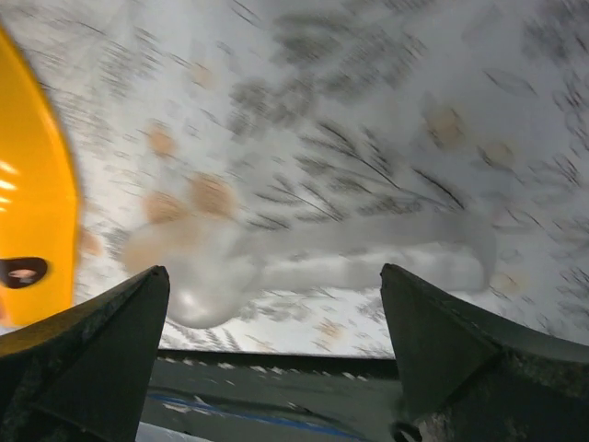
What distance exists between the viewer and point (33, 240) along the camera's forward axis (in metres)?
0.273

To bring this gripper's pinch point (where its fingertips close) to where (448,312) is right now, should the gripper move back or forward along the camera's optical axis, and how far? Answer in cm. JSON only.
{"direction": "back", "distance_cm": 5.2}

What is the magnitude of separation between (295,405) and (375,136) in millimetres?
218

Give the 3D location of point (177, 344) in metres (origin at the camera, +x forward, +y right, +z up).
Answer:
(0.325, -0.098, -0.103)

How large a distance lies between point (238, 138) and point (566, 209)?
126 millimetres

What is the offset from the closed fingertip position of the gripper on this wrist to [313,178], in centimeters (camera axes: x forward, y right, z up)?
(2.2, 1.6, 3.8)

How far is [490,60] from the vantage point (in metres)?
0.119

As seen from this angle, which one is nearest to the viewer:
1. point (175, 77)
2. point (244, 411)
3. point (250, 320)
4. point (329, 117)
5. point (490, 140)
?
point (490, 140)

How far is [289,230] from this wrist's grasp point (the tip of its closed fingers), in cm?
4.8

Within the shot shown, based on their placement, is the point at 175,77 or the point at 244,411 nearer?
the point at 175,77

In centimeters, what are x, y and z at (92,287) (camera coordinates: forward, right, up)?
(33.7, -17.6, -5.8)

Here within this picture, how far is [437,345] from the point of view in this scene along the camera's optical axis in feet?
0.322

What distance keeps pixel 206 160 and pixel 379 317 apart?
11.5cm

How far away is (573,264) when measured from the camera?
0.142 meters

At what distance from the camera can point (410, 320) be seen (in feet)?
0.385

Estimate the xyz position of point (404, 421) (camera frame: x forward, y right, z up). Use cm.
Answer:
(23.7, 6.5, -11.9)

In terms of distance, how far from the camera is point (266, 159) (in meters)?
0.176

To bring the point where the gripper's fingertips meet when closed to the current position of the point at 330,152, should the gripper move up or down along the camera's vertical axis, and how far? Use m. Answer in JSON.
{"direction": "up", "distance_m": 0.047}

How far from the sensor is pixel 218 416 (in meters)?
0.357

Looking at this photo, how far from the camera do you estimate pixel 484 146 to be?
0.134 metres

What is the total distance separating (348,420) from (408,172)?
0.189m

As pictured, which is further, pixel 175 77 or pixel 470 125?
pixel 175 77

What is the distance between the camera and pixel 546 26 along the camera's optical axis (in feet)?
0.359

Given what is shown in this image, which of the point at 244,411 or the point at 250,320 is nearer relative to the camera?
the point at 250,320

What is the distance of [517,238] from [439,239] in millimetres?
27

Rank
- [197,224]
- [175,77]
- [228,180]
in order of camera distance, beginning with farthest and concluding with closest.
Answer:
[197,224]
[228,180]
[175,77]

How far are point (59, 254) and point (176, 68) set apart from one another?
0.204 meters
